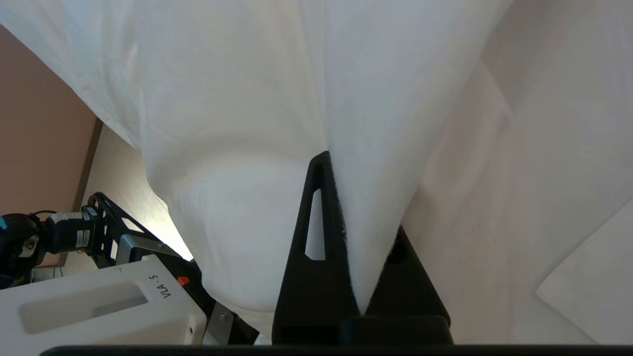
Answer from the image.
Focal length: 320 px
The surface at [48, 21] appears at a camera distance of 48.4 centimeters.
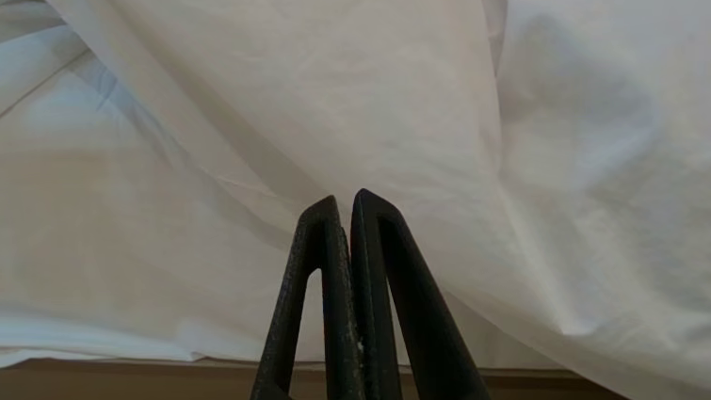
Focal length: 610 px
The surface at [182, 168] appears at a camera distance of 45.3 centimeters.
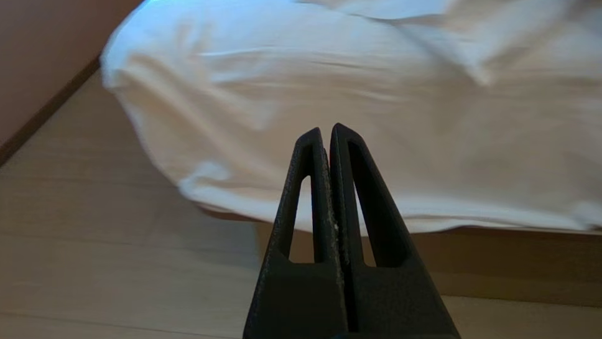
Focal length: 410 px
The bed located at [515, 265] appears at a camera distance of 69.7 centimeters.
